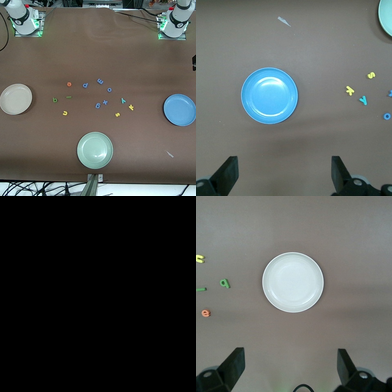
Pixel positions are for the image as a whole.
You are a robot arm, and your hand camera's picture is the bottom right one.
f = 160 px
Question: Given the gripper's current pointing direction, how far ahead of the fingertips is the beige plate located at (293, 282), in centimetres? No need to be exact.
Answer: 38 centimetres.

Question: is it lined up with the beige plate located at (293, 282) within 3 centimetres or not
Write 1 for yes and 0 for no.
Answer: 0

